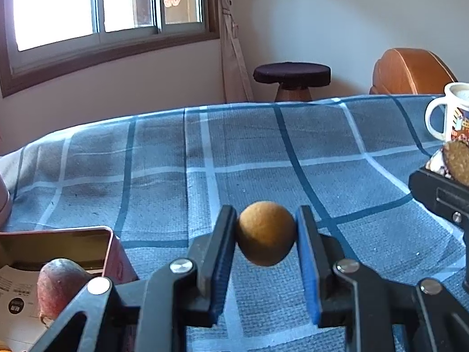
Question: If the reddish fruit at column 61, row 278 should be pushed away from the stool at column 294, row 78, do the fingers go on its right or left side in the camera image?
Answer: right

Question: If the photo were rotated a quarter turn clockwise, would the reddish fruit at column 61, row 278 end up nearer the top or bottom?
Answer: top

Question: Would a stick that only spans the distance from the camera to the stool at column 294, row 78 be long enough to touch the small round tan fruit at column 267, row 227 from the camera?
Answer: yes

Question: Advising a photographer using on-camera flash on two matching objects: which risks being underexposed, the stool at column 294, row 78 or the small round tan fruit at column 267, row 227?
Answer: the stool

